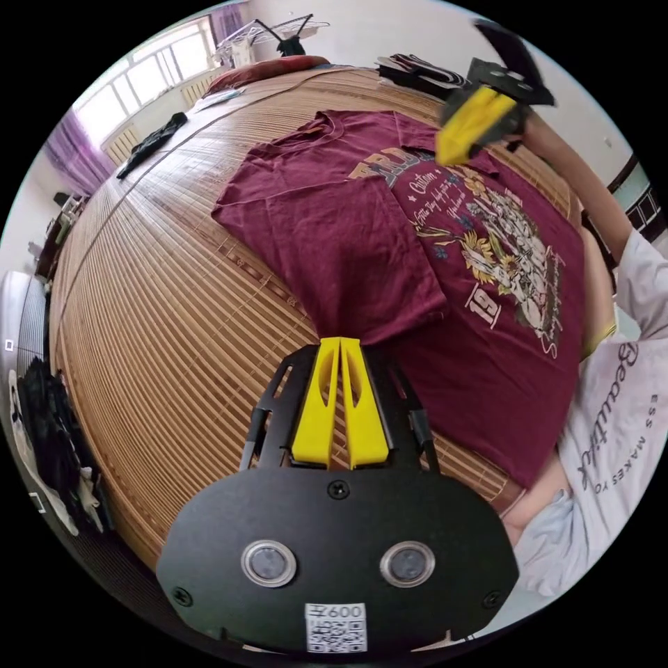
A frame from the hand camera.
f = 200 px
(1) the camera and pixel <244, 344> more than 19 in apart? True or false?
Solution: false
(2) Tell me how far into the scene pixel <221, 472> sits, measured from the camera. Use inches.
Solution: 8.6 in
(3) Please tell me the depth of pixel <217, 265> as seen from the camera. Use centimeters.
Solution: 27.7 cm
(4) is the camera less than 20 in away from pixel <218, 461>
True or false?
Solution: true
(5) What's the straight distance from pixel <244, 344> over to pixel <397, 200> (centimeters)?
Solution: 34.4 cm
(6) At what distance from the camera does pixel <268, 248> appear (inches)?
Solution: 10.8 in
